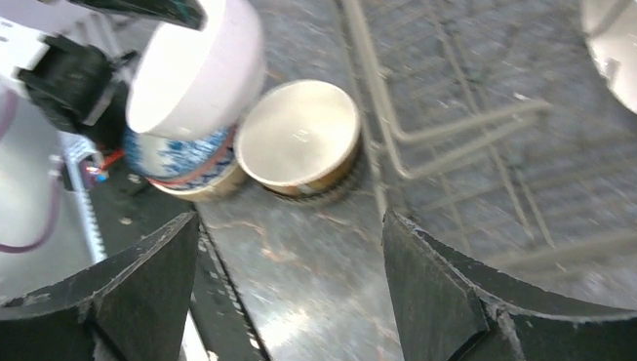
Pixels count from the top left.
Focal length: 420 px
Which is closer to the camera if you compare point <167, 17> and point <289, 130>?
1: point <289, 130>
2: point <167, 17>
2
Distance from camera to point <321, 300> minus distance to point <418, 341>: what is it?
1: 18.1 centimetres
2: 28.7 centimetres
2
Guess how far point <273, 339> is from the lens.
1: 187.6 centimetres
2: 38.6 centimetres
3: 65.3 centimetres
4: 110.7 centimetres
2
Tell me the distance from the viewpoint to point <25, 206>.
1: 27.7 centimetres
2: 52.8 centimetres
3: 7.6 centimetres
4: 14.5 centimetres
2
